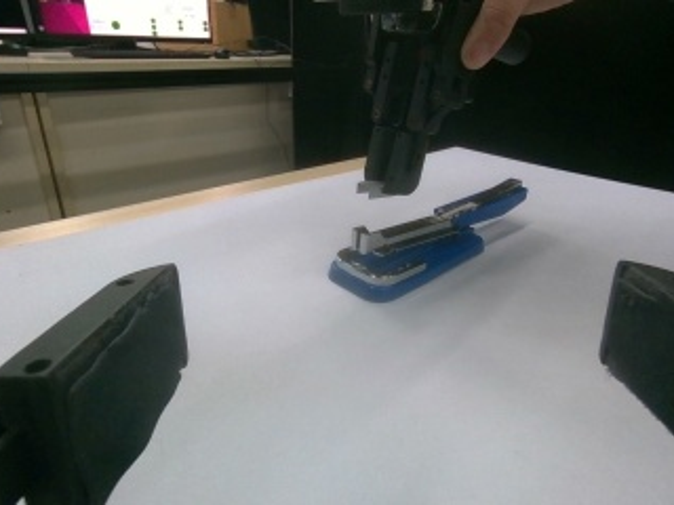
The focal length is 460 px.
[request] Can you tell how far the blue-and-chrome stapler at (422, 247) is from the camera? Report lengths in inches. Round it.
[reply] Around 13 in.
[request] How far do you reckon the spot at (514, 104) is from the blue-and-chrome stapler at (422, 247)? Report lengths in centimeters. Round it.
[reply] My estimate is 68 cm.
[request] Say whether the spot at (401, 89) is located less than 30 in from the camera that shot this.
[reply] Yep
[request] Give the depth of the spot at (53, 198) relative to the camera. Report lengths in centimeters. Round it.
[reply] Somewhere near 136 cm.
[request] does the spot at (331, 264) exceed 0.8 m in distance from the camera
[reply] Nope
